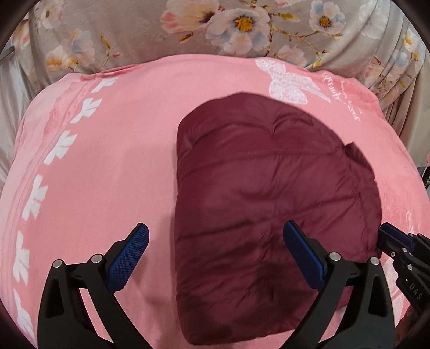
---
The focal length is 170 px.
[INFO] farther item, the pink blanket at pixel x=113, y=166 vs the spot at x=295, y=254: pink blanket at pixel x=113, y=166
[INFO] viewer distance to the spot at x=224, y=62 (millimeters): 452
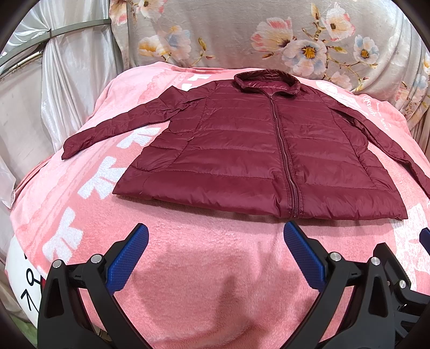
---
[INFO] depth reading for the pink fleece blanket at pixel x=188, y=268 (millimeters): 162
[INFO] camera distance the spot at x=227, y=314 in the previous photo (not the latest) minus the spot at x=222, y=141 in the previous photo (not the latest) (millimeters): -75
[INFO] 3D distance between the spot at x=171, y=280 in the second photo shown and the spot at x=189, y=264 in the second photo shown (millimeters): 29
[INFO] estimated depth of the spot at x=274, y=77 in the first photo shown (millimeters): 422
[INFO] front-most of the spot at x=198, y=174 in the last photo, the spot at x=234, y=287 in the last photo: spot at x=234, y=287 in the last photo
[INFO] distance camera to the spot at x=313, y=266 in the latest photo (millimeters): 64
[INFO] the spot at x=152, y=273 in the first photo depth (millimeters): 152
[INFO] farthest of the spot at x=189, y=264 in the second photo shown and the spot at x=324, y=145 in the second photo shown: spot at x=324, y=145 in the second photo shown
